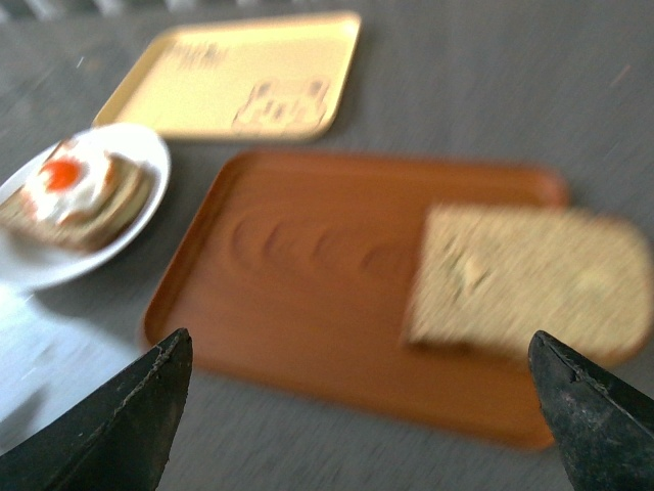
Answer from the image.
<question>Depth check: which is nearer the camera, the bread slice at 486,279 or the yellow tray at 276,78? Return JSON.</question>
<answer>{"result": "bread slice"}</answer>
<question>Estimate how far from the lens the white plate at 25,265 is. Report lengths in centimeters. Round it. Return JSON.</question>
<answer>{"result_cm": 37}</answer>
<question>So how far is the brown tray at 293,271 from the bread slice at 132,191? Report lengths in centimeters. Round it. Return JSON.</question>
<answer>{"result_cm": 16}</answer>
